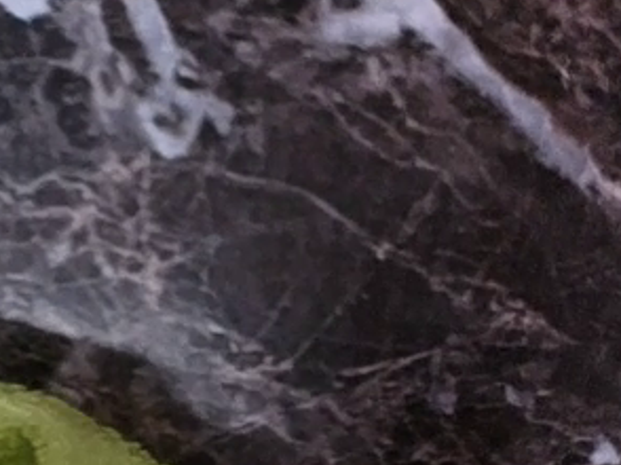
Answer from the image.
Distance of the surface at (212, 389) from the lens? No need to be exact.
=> 0.09 m
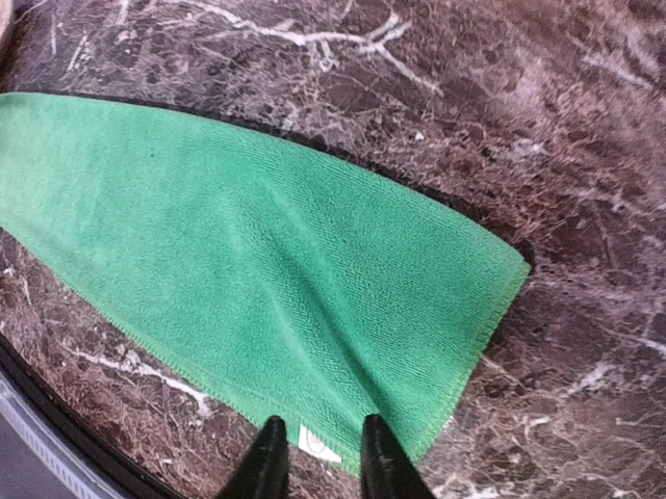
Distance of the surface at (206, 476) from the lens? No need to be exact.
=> 0.21 m
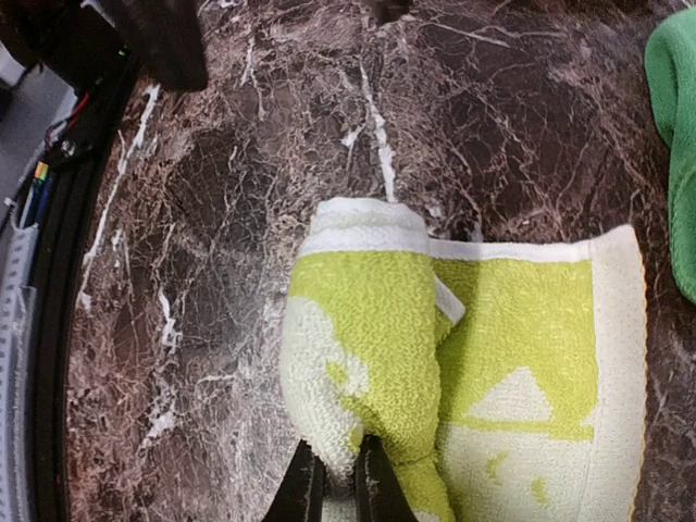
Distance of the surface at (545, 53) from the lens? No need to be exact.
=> 0.14 m
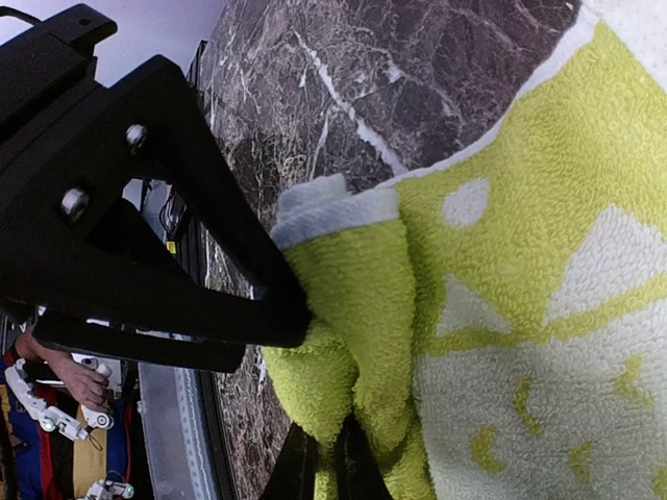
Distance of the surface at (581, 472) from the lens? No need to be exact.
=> 0.05 m
